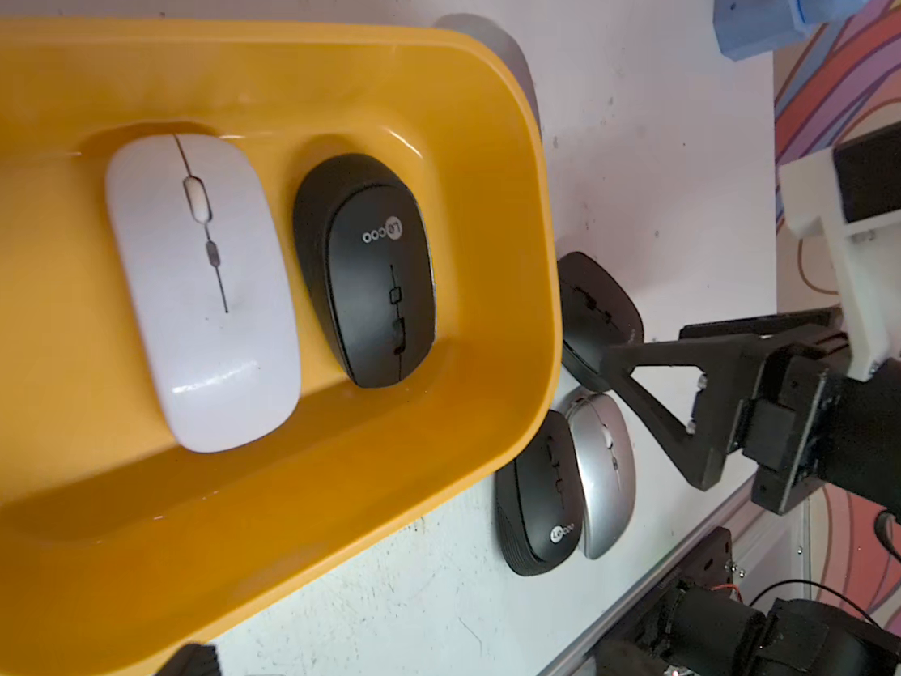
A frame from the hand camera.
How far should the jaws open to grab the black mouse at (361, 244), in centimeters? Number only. 5.6
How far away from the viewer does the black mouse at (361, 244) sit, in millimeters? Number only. 225
